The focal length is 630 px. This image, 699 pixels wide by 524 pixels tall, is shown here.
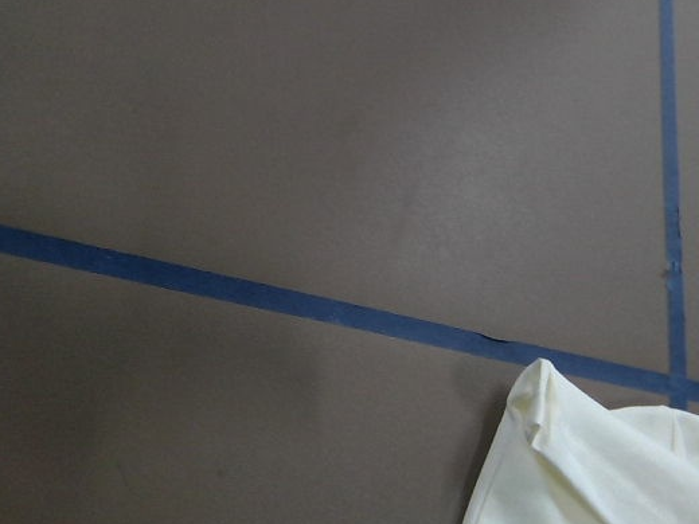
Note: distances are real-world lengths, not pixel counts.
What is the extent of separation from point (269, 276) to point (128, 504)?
0.094 meters

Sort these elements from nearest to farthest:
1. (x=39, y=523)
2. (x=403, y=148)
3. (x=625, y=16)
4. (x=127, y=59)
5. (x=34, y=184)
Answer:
1. (x=39, y=523)
2. (x=34, y=184)
3. (x=127, y=59)
4. (x=403, y=148)
5. (x=625, y=16)

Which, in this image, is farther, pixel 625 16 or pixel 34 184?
pixel 625 16

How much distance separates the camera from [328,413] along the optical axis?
236 millimetres

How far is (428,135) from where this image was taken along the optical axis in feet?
0.941

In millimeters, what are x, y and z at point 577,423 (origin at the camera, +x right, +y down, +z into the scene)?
(94, 67, 257)

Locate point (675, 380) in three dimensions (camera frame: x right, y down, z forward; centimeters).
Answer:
(14.8, 5.4, 28.3)

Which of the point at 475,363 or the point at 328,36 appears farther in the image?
the point at 328,36

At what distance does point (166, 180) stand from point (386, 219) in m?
0.091

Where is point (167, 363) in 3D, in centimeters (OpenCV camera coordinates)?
(-6.6, 3.7, 22.7)

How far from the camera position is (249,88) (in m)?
0.269

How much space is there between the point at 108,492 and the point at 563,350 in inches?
7.40

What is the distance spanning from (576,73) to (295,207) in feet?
0.567

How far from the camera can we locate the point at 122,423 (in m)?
0.218

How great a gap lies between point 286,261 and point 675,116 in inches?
9.11

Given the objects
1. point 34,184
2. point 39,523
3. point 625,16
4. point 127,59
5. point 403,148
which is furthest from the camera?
point 625,16

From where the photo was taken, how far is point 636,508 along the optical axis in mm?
255

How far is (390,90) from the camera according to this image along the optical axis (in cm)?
28.9

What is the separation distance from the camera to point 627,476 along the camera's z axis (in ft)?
0.845

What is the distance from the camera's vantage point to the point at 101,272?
0.230 meters

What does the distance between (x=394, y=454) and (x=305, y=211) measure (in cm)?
10.3

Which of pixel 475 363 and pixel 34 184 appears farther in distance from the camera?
pixel 475 363

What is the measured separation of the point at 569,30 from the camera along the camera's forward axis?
0.331 meters
